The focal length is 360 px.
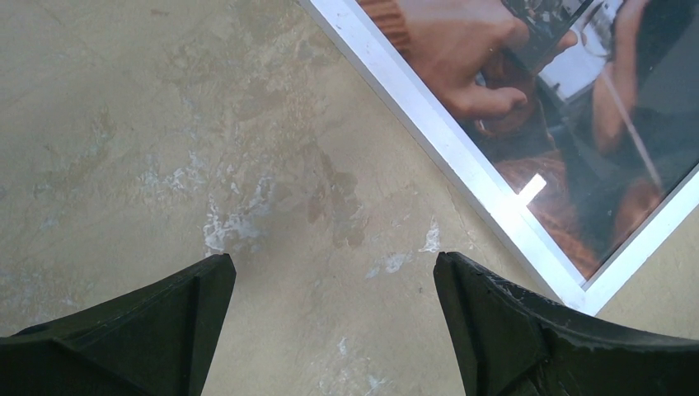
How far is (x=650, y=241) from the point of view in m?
0.300

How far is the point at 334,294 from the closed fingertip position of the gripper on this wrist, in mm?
129

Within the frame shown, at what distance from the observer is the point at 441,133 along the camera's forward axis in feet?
0.931

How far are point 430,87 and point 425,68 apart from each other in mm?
16

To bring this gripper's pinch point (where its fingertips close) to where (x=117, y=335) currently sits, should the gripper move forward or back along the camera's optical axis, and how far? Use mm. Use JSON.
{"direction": "back", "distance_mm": 72}

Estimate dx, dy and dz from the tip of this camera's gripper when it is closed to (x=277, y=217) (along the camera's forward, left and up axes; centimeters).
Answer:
(11.6, 5.0, 1.3)

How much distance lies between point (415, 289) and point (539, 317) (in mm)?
205

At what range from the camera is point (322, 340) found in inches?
10.44

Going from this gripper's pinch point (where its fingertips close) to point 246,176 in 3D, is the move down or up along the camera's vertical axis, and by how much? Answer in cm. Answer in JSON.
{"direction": "up", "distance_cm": 4.3}

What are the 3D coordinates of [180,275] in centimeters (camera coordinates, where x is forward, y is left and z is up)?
(11.5, 5.7, -2.4)

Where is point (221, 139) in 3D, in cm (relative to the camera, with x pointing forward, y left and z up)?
(25.9, 9.8, 4.6)

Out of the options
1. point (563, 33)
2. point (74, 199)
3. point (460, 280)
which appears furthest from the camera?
point (563, 33)

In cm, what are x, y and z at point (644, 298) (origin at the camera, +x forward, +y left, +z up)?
(31.6, -26.1, -8.7)

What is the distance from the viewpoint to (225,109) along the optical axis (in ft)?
0.856

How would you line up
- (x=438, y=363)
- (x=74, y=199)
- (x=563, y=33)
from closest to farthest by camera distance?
1. (x=74, y=199)
2. (x=438, y=363)
3. (x=563, y=33)

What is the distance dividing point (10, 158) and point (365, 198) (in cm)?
24.4

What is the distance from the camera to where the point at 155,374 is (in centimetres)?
9.1

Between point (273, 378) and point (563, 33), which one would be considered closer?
point (273, 378)

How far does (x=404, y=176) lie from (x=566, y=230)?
0.150m

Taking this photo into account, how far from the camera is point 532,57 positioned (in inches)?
11.95

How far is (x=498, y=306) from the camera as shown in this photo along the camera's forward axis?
0.095 m

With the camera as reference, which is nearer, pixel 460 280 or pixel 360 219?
pixel 460 280

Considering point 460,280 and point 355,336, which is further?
point 355,336

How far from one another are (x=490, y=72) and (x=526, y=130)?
58mm

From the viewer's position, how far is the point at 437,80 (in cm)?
28.8

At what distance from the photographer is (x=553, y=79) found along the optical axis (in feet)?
1.005

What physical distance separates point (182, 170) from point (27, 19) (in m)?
0.143
